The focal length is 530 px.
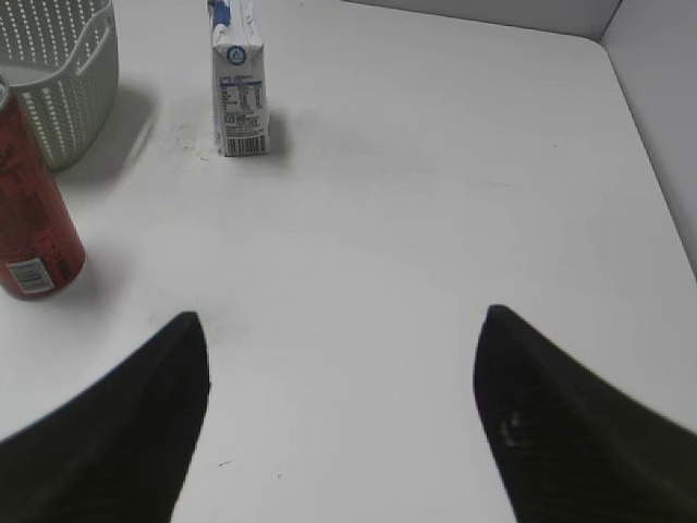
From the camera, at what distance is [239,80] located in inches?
15.45

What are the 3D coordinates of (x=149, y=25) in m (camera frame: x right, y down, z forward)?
(-0.209, -0.225, 0.560)

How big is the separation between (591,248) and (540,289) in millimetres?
65

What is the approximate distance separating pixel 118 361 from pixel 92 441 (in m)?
0.282

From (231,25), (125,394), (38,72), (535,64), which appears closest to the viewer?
(125,394)

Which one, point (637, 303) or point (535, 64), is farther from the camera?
point (535, 64)

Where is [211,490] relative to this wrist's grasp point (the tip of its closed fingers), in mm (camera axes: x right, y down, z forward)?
(-73, 107, 165)

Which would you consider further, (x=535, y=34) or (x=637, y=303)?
(x=535, y=34)

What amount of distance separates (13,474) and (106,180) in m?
0.395

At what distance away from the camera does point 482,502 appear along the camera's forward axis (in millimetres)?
294

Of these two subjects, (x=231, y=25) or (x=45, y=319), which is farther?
(x=231, y=25)

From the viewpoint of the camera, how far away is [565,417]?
82 millimetres

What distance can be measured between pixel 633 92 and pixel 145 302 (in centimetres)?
49.9

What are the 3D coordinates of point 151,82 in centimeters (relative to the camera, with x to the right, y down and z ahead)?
(-18.5, -14.8, 50.1)

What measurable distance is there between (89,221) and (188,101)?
15.4 centimetres

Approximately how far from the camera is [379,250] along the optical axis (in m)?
0.399

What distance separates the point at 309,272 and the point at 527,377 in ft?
0.957

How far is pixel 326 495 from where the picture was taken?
0.289 metres

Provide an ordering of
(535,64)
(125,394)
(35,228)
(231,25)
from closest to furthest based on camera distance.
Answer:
(125,394), (35,228), (231,25), (535,64)

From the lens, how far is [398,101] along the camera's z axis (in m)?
0.516

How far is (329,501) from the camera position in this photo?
0.942ft

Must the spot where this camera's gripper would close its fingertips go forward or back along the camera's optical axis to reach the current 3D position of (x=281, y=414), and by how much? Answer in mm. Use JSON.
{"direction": "forward", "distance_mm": 194}

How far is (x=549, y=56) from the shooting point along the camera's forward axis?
0.588 metres

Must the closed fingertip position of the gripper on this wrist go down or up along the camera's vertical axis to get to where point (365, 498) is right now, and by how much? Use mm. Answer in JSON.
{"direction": "down", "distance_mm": 113}

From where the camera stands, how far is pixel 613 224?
17.18 inches

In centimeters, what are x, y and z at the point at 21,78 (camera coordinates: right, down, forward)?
(-28.7, -14.2, 46.9)

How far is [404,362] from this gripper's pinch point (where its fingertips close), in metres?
0.230
